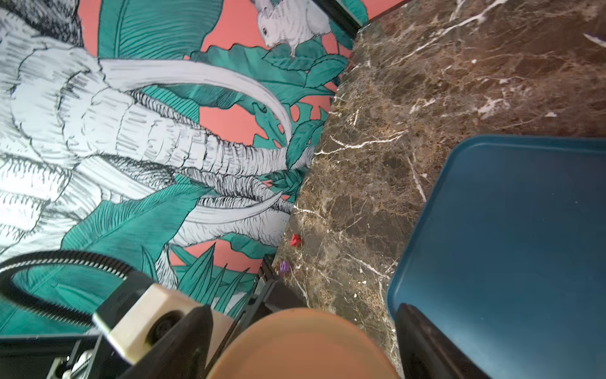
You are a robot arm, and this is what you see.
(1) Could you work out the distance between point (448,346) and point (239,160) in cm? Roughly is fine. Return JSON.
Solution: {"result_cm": 57}
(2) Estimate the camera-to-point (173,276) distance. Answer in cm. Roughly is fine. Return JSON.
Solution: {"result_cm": 58}
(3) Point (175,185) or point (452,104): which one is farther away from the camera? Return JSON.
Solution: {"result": "point (175,185)"}
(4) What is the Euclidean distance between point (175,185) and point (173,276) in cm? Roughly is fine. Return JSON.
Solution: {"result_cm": 24}
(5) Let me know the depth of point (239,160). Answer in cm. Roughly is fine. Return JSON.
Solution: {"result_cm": 58}
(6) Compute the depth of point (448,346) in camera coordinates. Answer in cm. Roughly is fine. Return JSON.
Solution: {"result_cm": 7}
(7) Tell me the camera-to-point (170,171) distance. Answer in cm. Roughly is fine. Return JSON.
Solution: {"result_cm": 52}
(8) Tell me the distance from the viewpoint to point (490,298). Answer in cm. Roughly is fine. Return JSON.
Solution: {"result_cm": 24}
